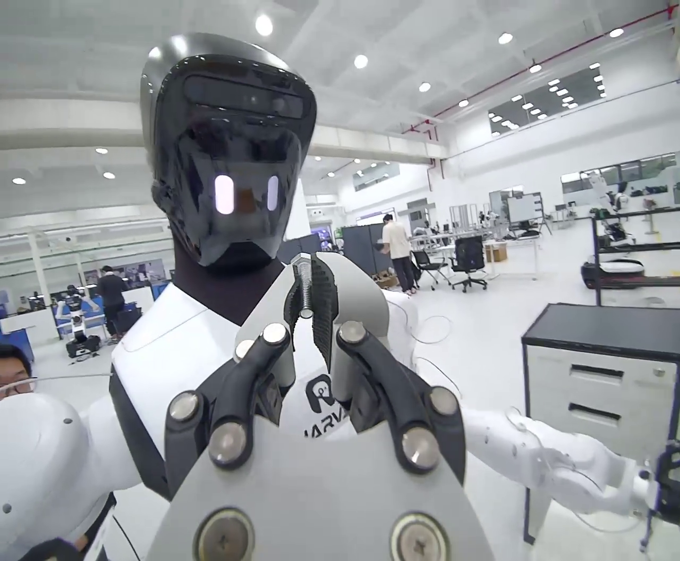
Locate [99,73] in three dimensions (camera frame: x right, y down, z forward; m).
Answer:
(-2.960, -2.660, 3.174)

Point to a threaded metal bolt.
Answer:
[304, 290]

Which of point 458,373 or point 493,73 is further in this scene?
point 493,73

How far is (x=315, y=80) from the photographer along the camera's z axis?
169.46 inches

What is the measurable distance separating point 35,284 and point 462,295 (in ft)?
27.37

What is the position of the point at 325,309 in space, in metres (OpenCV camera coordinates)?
(0.001, 0.017, 0.113)

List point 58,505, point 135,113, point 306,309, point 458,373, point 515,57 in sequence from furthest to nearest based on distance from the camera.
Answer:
point 515,57
point 135,113
point 458,373
point 58,505
point 306,309

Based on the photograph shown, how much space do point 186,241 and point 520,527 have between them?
5.202 ft

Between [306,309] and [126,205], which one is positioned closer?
[306,309]

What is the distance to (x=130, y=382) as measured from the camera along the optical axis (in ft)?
0.75

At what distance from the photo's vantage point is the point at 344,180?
271.98 inches

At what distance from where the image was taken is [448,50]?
13.159ft

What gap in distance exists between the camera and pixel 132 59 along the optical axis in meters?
3.12

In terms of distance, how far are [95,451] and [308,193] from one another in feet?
22.14

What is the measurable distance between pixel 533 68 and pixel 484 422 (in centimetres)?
719.3

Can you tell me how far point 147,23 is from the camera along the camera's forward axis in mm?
2706

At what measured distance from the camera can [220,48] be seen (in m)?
0.19

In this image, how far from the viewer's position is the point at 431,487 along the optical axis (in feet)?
0.16
